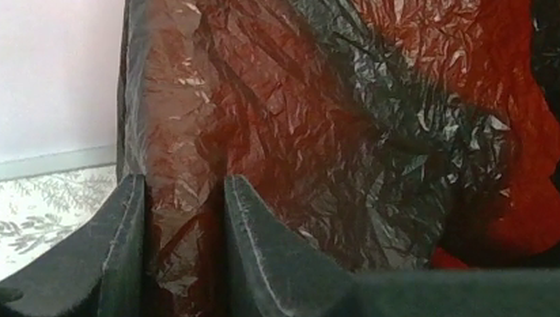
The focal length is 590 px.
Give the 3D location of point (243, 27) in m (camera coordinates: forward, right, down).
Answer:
(0.193, -0.012, -0.044)

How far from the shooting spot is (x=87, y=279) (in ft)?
0.26

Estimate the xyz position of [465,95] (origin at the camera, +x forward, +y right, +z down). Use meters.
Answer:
(0.265, 0.079, -0.028)

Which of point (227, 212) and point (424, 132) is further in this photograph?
point (424, 132)

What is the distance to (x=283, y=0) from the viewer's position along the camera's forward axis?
211 mm

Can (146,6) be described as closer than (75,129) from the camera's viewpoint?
Yes

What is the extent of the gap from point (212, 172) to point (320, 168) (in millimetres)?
75

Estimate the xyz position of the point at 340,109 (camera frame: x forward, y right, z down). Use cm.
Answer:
(22.6, 2.2, -1.9)

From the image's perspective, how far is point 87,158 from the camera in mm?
583

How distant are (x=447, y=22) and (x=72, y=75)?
13.23 inches

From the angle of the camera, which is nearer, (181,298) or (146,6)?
(181,298)

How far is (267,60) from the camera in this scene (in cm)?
20.0

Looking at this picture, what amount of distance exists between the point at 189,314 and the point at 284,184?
0.08 metres

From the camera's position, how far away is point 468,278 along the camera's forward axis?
36 mm

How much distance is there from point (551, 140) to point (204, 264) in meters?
0.20

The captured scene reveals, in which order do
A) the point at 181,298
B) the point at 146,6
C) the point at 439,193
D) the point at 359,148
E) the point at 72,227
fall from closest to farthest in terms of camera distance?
the point at 181,298 → the point at 146,6 → the point at 359,148 → the point at 439,193 → the point at 72,227

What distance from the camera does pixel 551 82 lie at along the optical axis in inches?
10.19

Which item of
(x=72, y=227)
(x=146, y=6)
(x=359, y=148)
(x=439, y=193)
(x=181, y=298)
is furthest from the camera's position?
(x=72, y=227)

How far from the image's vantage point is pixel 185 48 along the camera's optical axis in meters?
0.16

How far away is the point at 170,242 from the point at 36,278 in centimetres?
5.0

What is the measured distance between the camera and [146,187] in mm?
136

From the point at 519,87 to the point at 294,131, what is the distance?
12.0cm

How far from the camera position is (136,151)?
0.14 m
